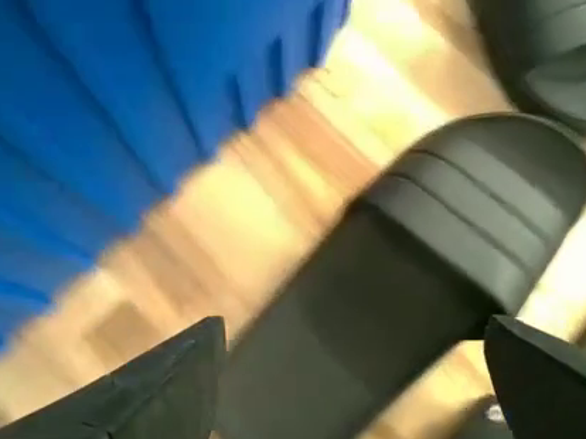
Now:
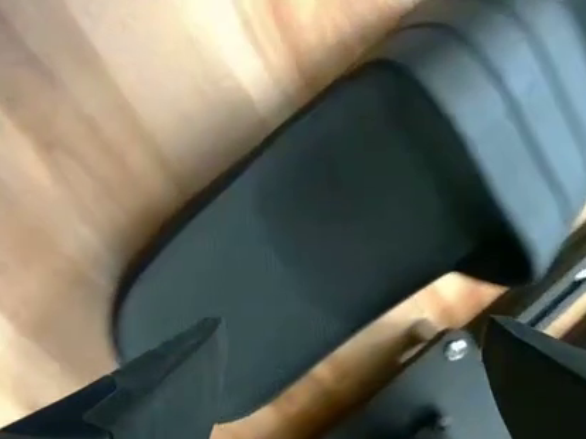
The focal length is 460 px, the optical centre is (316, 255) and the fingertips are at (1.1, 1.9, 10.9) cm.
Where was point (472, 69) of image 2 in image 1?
[417, 192]
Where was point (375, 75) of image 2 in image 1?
[365, 213]
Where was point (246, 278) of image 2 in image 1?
[301, 363]
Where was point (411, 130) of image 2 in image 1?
[390, 240]
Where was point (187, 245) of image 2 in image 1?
[259, 346]
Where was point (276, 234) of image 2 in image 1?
[319, 328]
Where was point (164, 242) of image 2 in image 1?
[245, 348]
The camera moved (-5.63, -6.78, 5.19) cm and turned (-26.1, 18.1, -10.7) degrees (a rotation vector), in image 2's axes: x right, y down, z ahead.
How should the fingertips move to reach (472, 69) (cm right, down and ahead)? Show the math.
Match in image 1: (417, 192)
Lens distortion: small
Without the rotation = (417, 192) rotated by (26.1, -18.1, 10.7) degrees = (307, -39)
Shift in x = 307 - 472 = -165 px
Pixels from centre = 307 - 316 = -9 px
Depth = (focal length * move right - pixels from centre * move ahead) / shift = (460 * (-5.63) - (-9) * 5.19) / (-165) = (-2589.8 - (-46.71)) / (-165) = -2543.09 / (-165) = 15.4 cm
Right of the camera = (x - centre x) * depth / focal length = (472 - 316) * 15.4 / 460 = 5.2 cm
Down from the camera = (y - centre y) * depth / focal length = (69 - 255) * 15.4 / 460 = -6.2 cm
From the fingertips = (right, down, depth) - fingertips = (5.2, -6.2, 15.4) - (1.1, 1.9, 10.9) = (4.1, -8.1, 4.5) cm
Between the fingers? no
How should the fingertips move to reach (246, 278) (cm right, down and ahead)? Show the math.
Match in image 1: (301, 363)
Lens distortion: small
Without the rotation = (301, 363) rotated by (26.1, -18.1, 10.7) degrees = (146, 129)
Shift in y = 129 - 278 = -149 px
Pixels from centre = 129 - 255 = -126 px
Depth = (focal length * move down - pixels from centre * move ahead) / shift = (460 * (-6.78) - (-126) * 5.19) / (-149) = (-3118.8 - (-653.94)) / (-149) = -2464.86 / (-149) = 16.5 cm
Right of the camera = (x - centre x) * depth / focal length = (246 - 316) * 16.5 / 460 = -2.5 cm
Down from the camera = (y - centre y) * depth / focal length = (278 - 255) * 16.5 / 460 = 0.8 cm
From the fingertips = (right, down, depth) - fingertips = (-2.5, 0.8, 16.5) - (1.1, 1.9, 10.9) = (-3.6, -1.1, 5.6) cm
Between the fingers? no
